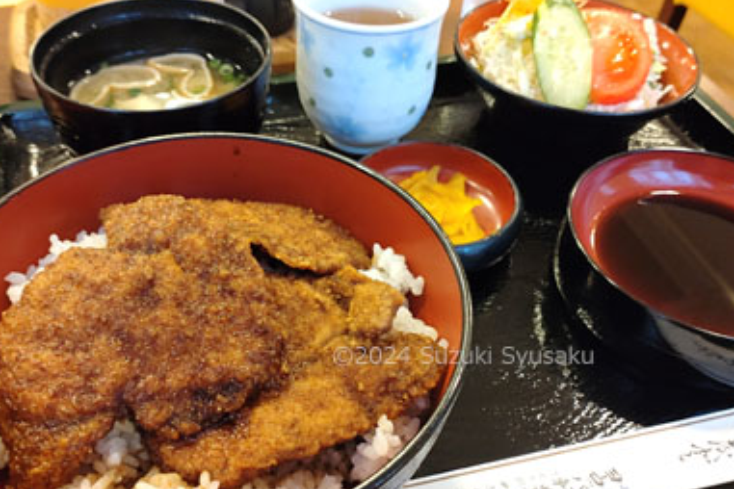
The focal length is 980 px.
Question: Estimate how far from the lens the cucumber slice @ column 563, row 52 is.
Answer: About 19.0 inches.

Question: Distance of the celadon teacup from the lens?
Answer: About 16.5 inches.

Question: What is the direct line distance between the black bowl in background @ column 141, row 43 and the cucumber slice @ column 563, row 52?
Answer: About 8.0 inches.

